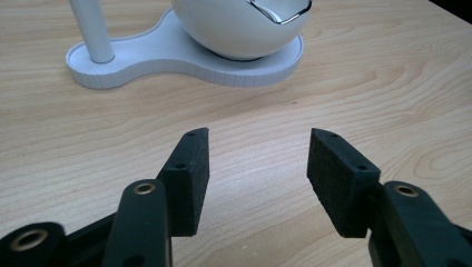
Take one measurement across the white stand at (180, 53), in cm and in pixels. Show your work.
Physical span: about 21.5 cm
Edge pixels: (78, 43), (295, 65)
Apparent span = sqrt((295 - 78)^2 + (65 - 43)^2) = 218 px
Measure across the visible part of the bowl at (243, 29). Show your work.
Physical span: about 10.4 cm
Edge pixels: (185, 30), (301, 30)
Apparent span = 301 - 185 = 116 px
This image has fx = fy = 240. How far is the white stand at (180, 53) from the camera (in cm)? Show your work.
Depth = focal length * physical span / apparent span = 240 * 21.5 / 218 = 23.7 cm
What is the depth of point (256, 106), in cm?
23.2
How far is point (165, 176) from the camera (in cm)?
7.4
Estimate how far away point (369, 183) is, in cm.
7.2
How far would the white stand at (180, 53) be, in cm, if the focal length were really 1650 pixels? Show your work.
Depth = focal length * physical span / apparent span = 1650 * 21.5 / 218 = 162.7 cm
